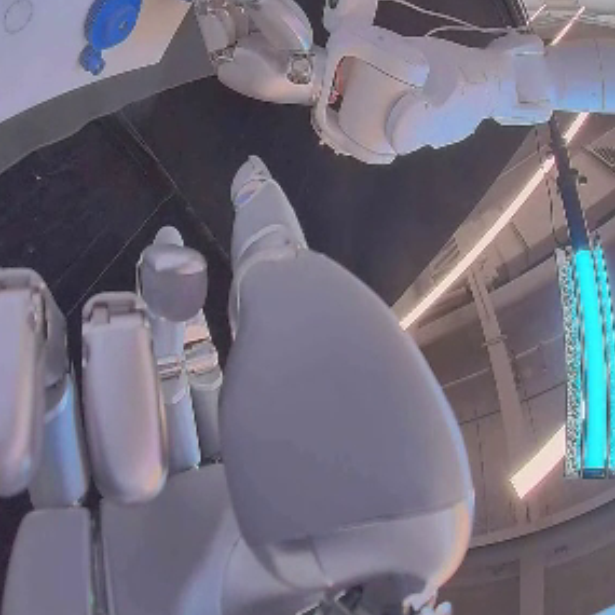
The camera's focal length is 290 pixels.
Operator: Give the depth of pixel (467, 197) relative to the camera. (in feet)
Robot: 4.2
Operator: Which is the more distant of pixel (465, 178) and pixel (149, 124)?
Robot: pixel (465, 178)
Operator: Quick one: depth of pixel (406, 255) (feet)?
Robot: 4.3
